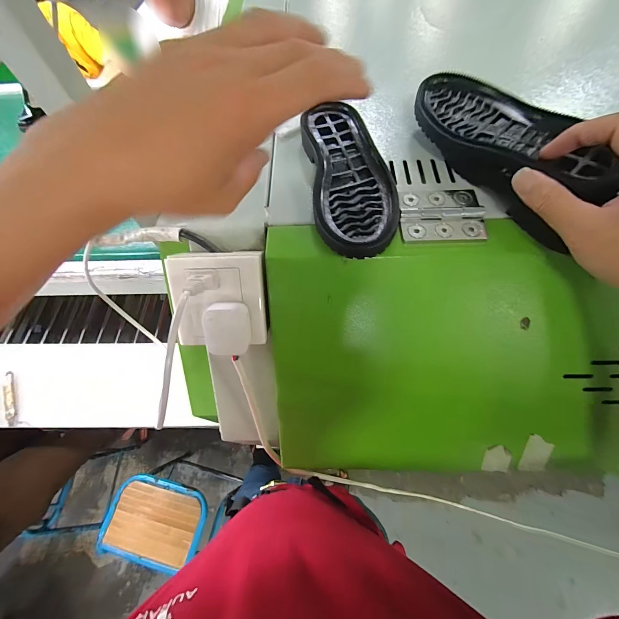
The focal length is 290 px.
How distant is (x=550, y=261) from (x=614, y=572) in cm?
152.8

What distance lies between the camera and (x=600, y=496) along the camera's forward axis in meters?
1.213

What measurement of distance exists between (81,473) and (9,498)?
1.456ft

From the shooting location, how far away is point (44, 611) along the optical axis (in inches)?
46.95

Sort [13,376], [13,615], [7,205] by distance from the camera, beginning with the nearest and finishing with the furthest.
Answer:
[7,205], [13,376], [13,615]

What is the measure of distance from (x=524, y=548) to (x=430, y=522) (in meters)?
0.376

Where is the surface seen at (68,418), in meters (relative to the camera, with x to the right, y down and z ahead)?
(-0.869, 0.393, 1.045)

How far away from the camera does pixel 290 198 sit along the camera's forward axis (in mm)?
309

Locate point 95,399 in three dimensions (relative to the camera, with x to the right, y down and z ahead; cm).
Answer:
(-82.5, 34.8, 111.4)

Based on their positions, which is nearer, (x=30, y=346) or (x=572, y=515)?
(x=30, y=346)

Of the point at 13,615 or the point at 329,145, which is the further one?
the point at 13,615

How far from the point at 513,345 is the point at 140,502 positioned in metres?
1.164

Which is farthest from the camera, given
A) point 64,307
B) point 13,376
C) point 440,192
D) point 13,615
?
point 13,615

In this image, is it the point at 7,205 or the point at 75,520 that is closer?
the point at 7,205

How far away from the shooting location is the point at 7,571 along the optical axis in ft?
4.043

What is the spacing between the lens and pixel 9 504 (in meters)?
1.015

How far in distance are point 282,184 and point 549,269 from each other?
272 millimetres

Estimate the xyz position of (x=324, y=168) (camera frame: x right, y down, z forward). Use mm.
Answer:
(16, -145, 297)

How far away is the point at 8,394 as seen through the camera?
82.9 cm

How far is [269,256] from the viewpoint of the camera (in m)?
0.275

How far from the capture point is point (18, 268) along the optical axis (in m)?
0.158

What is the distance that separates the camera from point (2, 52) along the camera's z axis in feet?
0.632

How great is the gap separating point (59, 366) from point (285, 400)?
107.3 cm
